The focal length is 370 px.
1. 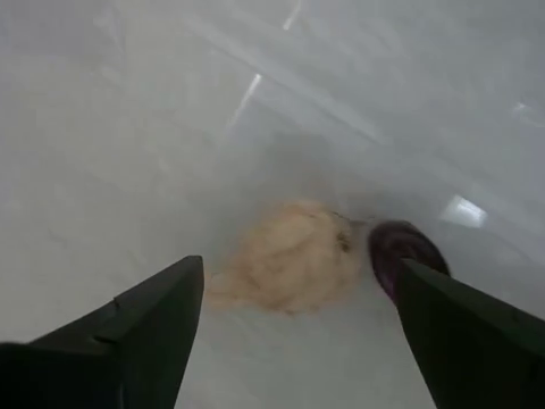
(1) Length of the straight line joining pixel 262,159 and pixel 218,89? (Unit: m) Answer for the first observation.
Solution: That's roughly 0.033 m.
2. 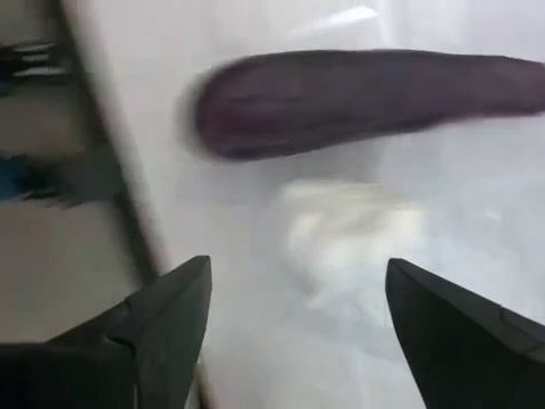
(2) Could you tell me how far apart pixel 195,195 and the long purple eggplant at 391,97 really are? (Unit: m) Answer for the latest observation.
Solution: It's about 0.100 m.
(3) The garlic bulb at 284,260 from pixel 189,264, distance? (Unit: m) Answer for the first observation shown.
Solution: Somewhere around 0.033 m.
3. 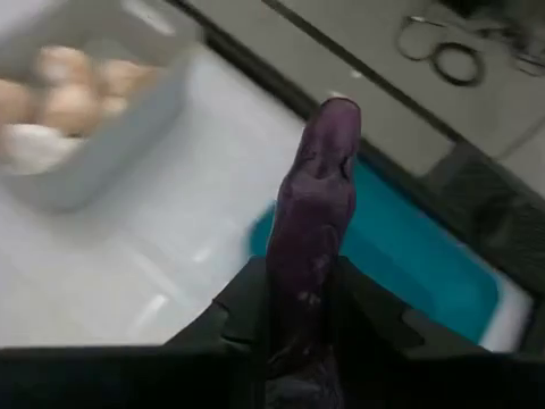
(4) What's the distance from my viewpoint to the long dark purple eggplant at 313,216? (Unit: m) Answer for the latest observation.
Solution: It's roughly 0.092 m from the lens.
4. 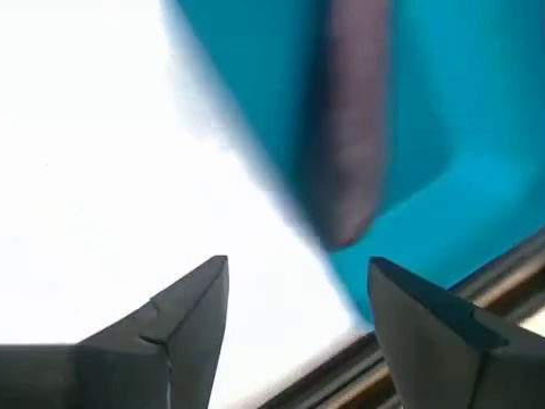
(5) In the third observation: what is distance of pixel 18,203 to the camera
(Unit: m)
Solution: Approximately 0.303 m.
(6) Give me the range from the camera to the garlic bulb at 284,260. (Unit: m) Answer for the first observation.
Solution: Approximately 0.118 m.
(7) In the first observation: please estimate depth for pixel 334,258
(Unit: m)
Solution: About 0.118 m.
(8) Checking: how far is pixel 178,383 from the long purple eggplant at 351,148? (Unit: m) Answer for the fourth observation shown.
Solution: Estimated: 0.142 m.
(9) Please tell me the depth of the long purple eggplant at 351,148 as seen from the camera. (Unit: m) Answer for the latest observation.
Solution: About 0.180 m.
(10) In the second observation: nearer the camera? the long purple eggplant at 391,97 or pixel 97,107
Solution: Should be the long purple eggplant at 391,97.
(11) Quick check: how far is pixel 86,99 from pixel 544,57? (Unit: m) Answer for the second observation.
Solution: They're about 0.211 m apart.
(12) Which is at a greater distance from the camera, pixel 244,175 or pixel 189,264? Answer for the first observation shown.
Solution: Pixel 244,175, I'd say.
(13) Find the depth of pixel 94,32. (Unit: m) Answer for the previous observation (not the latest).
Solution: Estimated at 0.378 m.
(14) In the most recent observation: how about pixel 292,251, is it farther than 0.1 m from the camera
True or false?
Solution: true
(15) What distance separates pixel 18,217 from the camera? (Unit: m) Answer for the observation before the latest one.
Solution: Roughly 0.298 m.
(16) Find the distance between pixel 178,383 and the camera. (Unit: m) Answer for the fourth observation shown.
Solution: It's about 0.062 m away.
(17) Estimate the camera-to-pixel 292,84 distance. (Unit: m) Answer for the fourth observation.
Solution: 0.195 m from the camera.
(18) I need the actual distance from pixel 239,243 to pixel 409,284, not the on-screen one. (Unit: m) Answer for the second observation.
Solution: roughly 0.109 m
